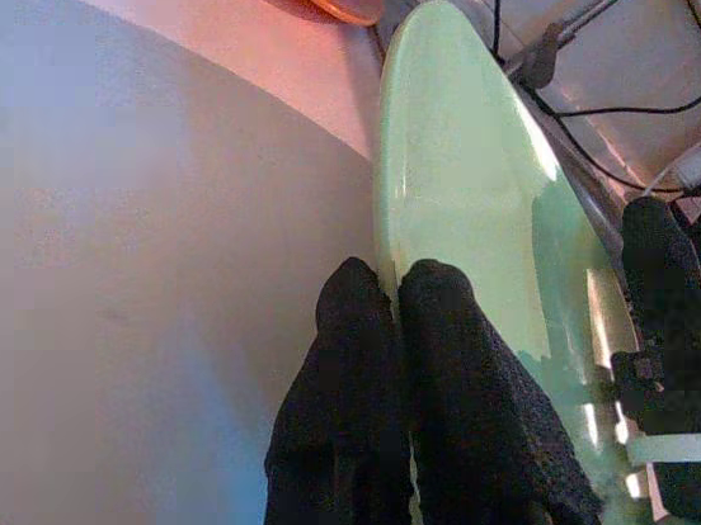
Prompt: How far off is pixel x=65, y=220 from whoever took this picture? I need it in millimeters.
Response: 112 millimeters

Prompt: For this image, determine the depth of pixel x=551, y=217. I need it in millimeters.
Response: 215 millimeters

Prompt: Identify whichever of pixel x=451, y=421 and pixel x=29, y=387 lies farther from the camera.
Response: pixel x=29, y=387

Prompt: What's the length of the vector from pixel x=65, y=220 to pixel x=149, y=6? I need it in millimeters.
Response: 102 millimeters

